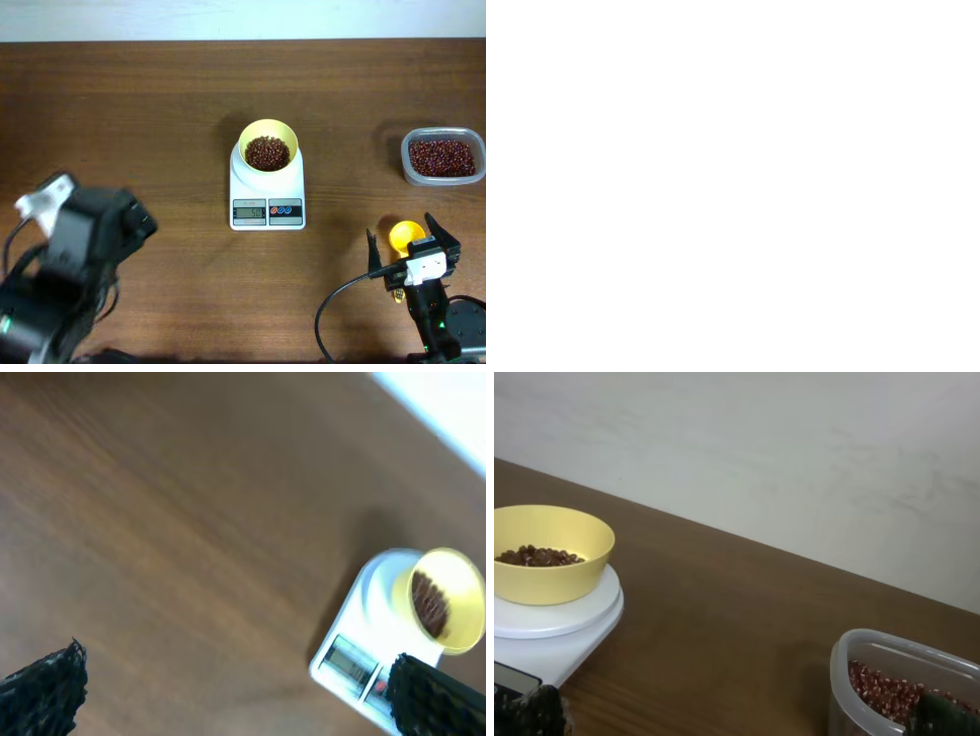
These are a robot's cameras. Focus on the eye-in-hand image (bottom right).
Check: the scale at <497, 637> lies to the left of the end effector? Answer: Yes
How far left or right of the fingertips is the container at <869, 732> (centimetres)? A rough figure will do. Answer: Right: 8 cm
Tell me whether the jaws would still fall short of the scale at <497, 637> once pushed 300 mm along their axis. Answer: No
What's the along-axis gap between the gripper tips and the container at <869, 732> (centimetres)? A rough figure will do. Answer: 10 cm
